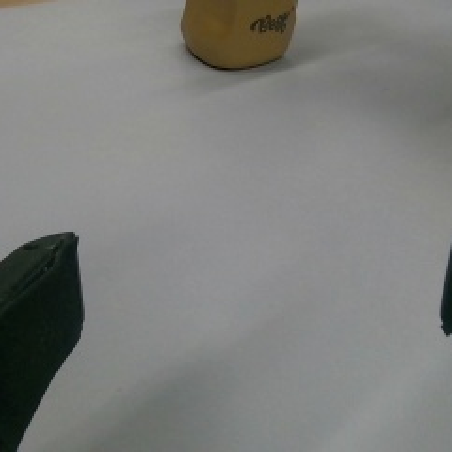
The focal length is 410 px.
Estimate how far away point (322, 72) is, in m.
0.31
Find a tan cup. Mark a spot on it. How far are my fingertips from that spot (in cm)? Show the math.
Where the fingertips would meet: at (251, 253), depth ≈ 11.4 cm
Tan cup: at (242, 31), depth ≈ 27.7 cm
Ahead = object depth − fingertip depth = 27.7 − 11.4 = 16.3 cm
Right of the fingertips ≈ 0.7 cm
Down from the fingertips ≈ -14.0 cm
Distance = √(ahead² + right² + down²) = √(16.3² + 0.7² + (-14.0)²) = 21.5 cm
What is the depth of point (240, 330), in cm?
15.4
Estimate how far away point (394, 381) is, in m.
0.15
